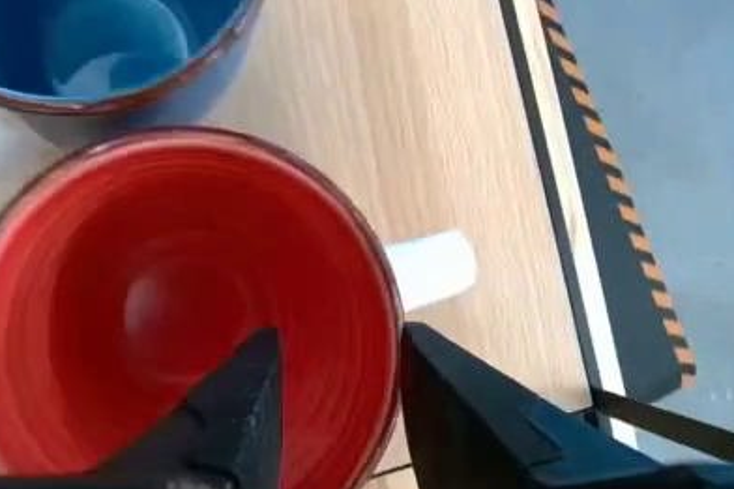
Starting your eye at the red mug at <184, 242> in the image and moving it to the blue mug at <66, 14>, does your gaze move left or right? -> left
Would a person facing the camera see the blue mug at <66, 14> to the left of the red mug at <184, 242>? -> no
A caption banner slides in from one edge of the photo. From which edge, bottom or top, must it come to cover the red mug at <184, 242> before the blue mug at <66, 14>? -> bottom
